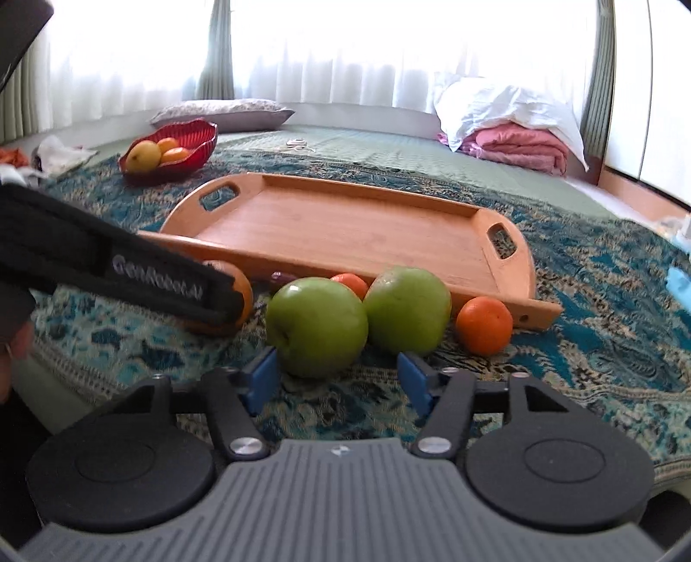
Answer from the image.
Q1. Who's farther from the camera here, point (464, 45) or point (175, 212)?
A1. Point (464, 45)

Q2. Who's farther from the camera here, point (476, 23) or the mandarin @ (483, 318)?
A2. Point (476, 23)

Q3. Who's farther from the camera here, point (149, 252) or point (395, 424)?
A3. Point (395, 424)

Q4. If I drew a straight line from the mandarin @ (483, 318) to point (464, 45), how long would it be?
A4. 1.778 m

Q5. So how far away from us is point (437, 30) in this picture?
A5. 1.301 m

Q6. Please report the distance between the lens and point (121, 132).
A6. 1.144 m

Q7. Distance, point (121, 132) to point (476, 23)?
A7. 1.896 m

